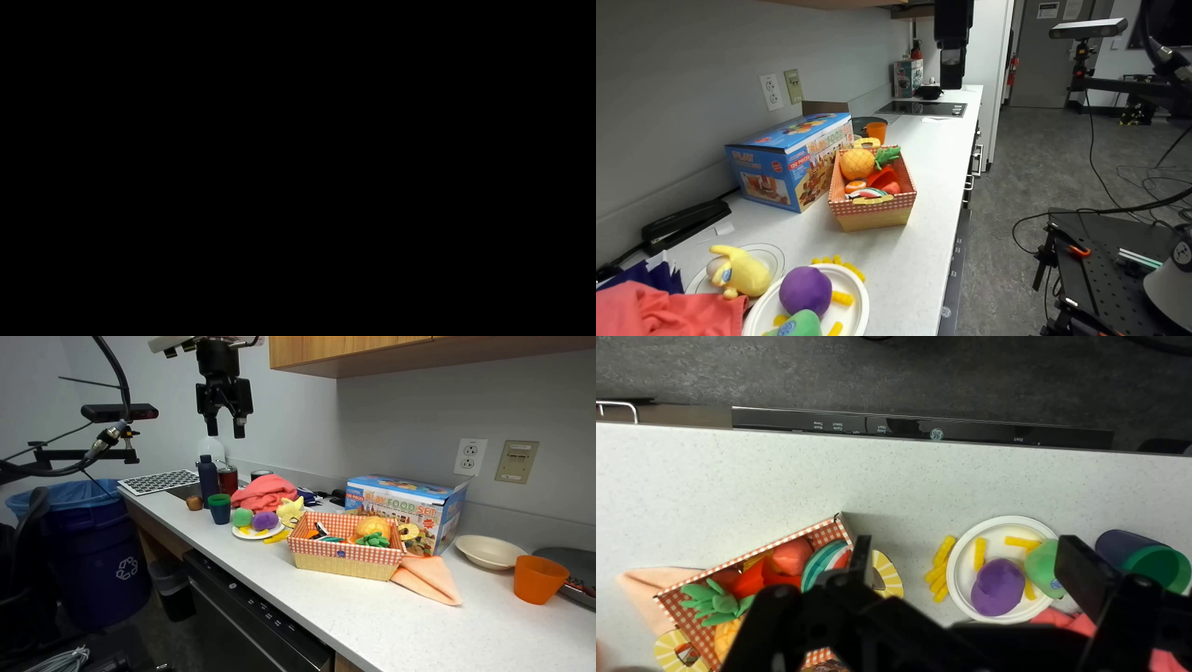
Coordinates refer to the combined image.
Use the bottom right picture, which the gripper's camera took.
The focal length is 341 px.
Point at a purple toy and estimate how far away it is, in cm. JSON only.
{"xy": [996, 588], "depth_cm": 45.8}
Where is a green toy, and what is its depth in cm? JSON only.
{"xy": [1041, 567], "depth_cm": 45.7}
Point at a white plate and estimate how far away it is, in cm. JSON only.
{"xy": [953, 577], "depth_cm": 50.3}
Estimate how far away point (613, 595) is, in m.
0.556
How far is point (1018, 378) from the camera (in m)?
1.211
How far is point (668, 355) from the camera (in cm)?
119.9
